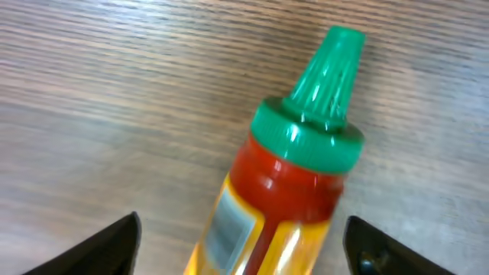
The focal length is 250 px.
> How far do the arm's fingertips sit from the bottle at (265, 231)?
10 mm
